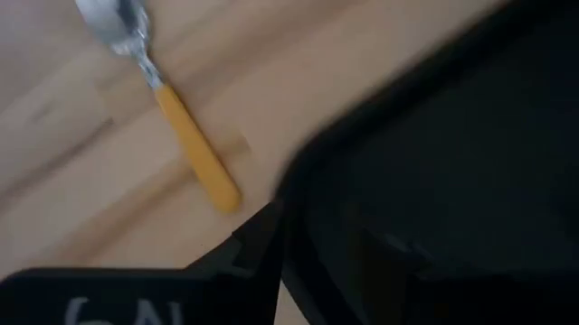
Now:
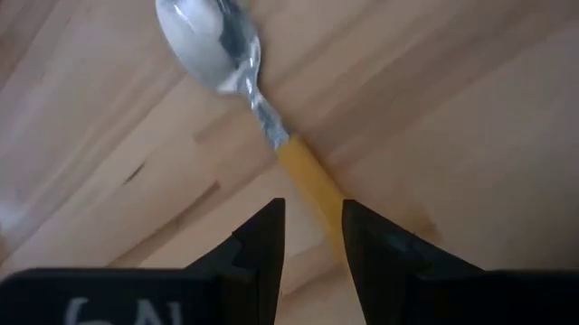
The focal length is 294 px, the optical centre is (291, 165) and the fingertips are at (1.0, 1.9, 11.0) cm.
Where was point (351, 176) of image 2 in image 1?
[203, 112]
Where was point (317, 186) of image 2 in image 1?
[180, 121]
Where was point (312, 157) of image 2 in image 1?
[179, 101]
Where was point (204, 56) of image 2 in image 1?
[106, 22]
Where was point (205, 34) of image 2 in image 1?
[107, 5]
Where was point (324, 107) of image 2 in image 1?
[189, 68]
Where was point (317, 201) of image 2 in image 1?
[176, 131]
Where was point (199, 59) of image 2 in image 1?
[102, 23]
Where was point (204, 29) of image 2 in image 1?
[107, 2]
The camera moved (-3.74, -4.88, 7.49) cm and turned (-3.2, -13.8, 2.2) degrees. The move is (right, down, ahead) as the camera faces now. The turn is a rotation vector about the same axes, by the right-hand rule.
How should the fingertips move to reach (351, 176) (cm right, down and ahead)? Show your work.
Match in image 1: (203, 112)
Lens distortion: small
With the camera's turn undone = (203, 112) rotated by (3.2, 13.8, -2.2) degrees = (274, 99)
Parallax in x = 274 - 351 = -77 px
Pixels from centre = 274 - 291 = -17 px
Depth = (focal length × move right - pixels from centre × move ahead) / parallax = (294 × (-3.74) - (-17) × 7.49) / (-77) = (-1099.56 - (-127.33)) / (-77) = -972.23 / (-77) = 12.6 cm
Right of the camera = (x - centre x) × depth / focal length = (351 - 291) × 12.6 / 294 = 2.6 cm
Down from the camera = (y - centre y) × depth / focal length = (176 - 165) × 12.6 / 294 = 0.5 cm
Offset = (right, down, depth) - fingertips = (2.6, 0.5, 12.6) - (1.0, 1.9, 11.0) = (1.6, -1.4, 1.6) cm
Between the fingers? no
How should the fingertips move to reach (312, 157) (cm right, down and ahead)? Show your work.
Match in image 1: (179, 101)
Lens distortion: small
With the camera's turn undone = (179, 101) rotated by (3.2, 13.8, -2.2) degrees = (251, 91)
Parallax in y = 91 - 157 = -66 px
Pixels from centre = 91 - 165 = -74 px
Depth = (focal length × move down - pixels from centre × move ahead) / parallax = (294 × (-4.88) - (-74) × 7.49) / (-66) = (-1434.72 - (-554.26)) / (-66) = -880.46 / (-66) = 13.3 cm
Right of the camera = (x - centre x) × depth / focal length = (312 - 291) × 13.3 / 294 = 1.0 cm
Down from the camera = (y - centre y) × depth / focal length = (157 - 165) × 13.3 / 294 = -0.4 cm
Offset = (right, down, depth) - fingertips = (1.0, -0.4, 13.3) - (1.0, 1.9, 11.0) = (0.0, -2.3, 2.3) cm
Between the fingers? no
